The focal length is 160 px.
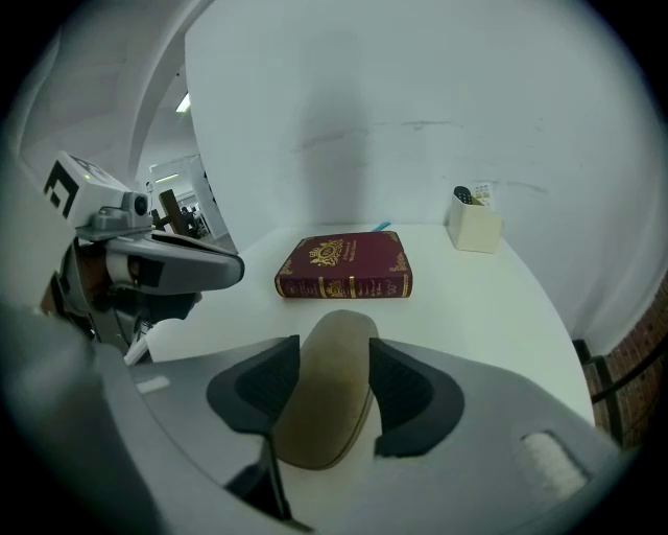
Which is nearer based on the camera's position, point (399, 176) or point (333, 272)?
point (333, 272)

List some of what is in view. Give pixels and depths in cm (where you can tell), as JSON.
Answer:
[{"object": "case", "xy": [329, 392]}, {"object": "small cream holder", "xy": [475, 231], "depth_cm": 26.0}]

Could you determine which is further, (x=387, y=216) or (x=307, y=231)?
(x=307, y=231)

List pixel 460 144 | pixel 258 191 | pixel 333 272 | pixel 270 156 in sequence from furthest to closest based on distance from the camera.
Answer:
pixel 258 191, pixel 270 156, pixel 460 144, pixel 333 272

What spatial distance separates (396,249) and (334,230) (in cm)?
28.0

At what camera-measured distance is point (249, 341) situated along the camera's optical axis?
21.3cm

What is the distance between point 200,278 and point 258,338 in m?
0.16

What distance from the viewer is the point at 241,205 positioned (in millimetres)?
665

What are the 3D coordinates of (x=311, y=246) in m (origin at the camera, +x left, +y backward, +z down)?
(0.049, -0.334, -0.040)

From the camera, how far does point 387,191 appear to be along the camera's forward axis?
42.5 cm

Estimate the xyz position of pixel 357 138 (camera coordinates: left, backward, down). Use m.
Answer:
(-0.065, -0.369, -0.351)

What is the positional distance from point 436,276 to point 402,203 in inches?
10.43

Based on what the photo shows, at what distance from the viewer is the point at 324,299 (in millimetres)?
263

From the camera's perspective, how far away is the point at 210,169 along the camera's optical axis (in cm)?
61.1

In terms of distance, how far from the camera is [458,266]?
26.0 cm

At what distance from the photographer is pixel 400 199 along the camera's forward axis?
422mm

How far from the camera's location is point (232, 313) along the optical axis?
266 mm

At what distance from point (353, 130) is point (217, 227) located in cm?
501.4
